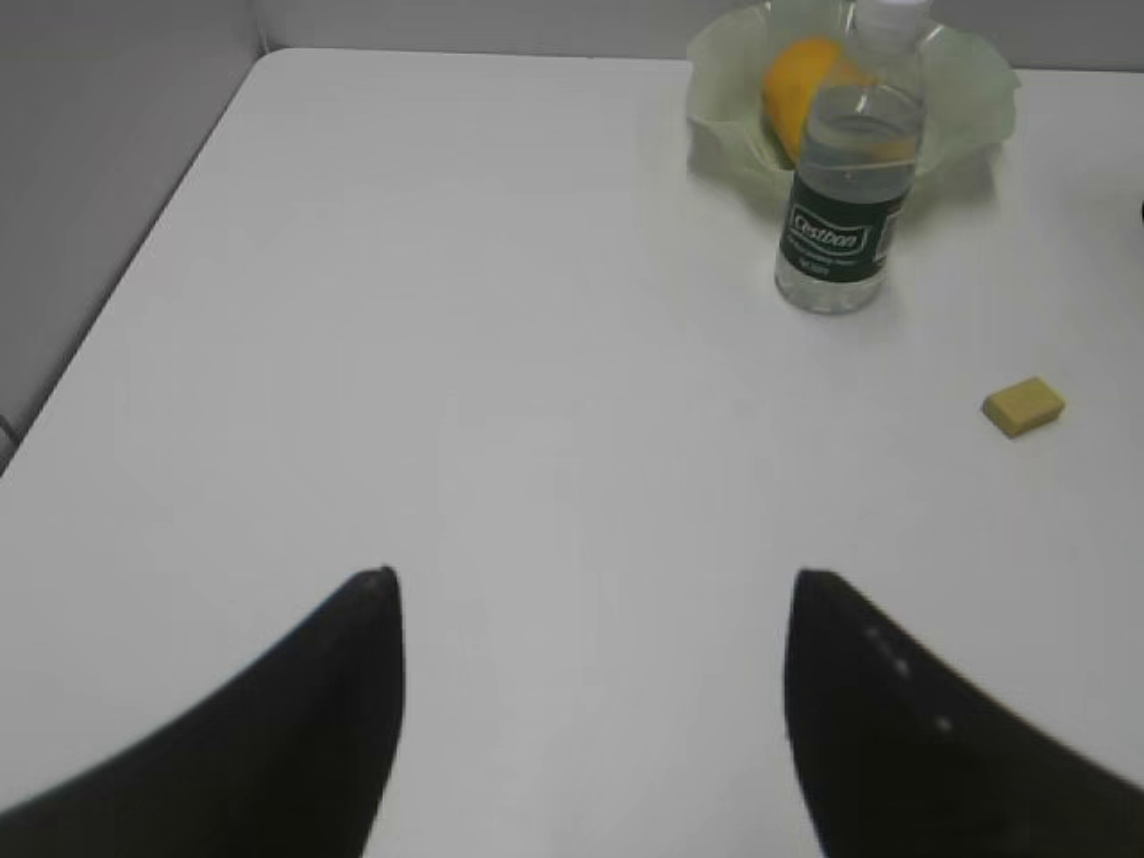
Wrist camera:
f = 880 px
How long is it, the yellow rectangular eraser (centimeters)?
Answer: around 3.4cm
Estimate the distance from the camera to the yellow rectangular eraser. Answer in centimeters.
Answer: around 43.4cm
Any idea how wide the yellow rectangular eraser is (centimeters)?
Answer: around 2.4cm
What's the camera's distance to the bottle (centimeters)?
Answer: around 41.4cm
